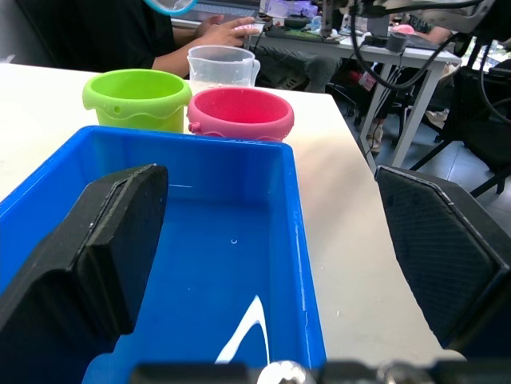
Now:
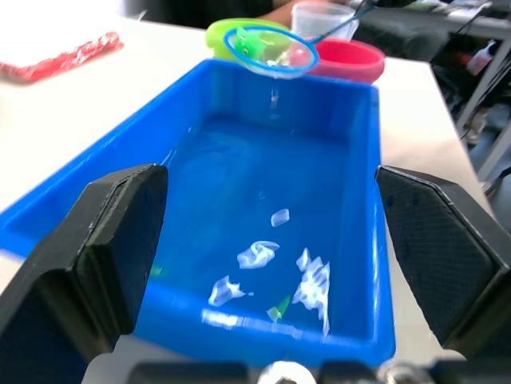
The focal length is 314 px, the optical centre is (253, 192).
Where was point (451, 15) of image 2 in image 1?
[342, 43]
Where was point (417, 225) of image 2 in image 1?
on the gripper
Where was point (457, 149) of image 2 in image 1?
[373, 185]
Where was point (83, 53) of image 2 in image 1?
out of view
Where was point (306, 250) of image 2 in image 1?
hidden
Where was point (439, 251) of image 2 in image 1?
on the gripper
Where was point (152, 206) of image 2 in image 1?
on the gripper
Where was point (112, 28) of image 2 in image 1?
out of view
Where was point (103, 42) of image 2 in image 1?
out of view
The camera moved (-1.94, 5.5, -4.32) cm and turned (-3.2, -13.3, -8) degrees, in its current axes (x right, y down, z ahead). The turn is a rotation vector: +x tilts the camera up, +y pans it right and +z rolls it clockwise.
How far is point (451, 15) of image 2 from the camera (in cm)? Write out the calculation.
Same point in image 1: (342, 43)
Lens distortion: small
With the camera's turn undone = (342, 43) rotated by (3.2, 13.3, 8) degrees = (457, 24)
Disparity in y = 24 - 15 = 9 px, too small to triangulate
Depth by eye: about 95.4 cm
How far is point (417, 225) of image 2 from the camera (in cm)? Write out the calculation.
Same point in image 1: it moves with the camera, so can't triangulate
Depth by eye: about 7.5 cm
